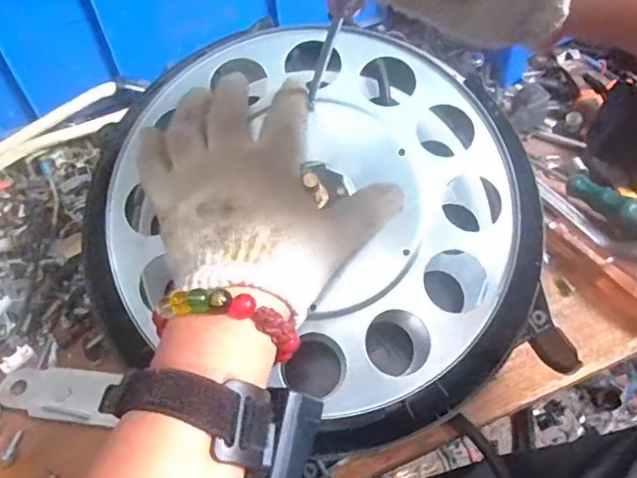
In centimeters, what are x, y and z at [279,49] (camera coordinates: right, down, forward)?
(-2.8, -13.4, 38.8)

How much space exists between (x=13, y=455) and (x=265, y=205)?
10.26 inches

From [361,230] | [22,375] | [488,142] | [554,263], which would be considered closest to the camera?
[361,230]

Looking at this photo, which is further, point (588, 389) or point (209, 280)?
point (588, 389)

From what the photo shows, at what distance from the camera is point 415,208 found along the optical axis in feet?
1.14

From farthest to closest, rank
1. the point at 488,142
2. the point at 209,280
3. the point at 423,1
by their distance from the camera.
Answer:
the point at 488,142 > the point at 209,280 > the point at 423,1

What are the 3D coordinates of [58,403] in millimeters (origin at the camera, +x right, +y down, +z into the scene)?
(-188, 119, 399)

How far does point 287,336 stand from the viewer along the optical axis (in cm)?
27.7

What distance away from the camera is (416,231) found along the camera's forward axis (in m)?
0.34

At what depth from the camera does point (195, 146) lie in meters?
0.33

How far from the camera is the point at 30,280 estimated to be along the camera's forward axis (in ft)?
1.53

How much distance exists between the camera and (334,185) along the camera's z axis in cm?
34.6

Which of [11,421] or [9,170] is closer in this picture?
[11,421]

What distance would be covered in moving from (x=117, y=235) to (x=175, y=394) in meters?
0.15

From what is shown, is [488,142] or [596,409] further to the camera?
[596,409]

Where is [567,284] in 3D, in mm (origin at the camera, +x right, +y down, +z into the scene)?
(202, 37, 437)

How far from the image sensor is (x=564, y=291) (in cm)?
43.6

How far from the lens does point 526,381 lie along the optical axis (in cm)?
39.2

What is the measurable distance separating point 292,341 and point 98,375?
0.664 ft

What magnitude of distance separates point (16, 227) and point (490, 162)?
16.18 inches

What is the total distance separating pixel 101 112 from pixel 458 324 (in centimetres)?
43.6

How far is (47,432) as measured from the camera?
390 mm

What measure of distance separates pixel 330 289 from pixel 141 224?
0.441ft
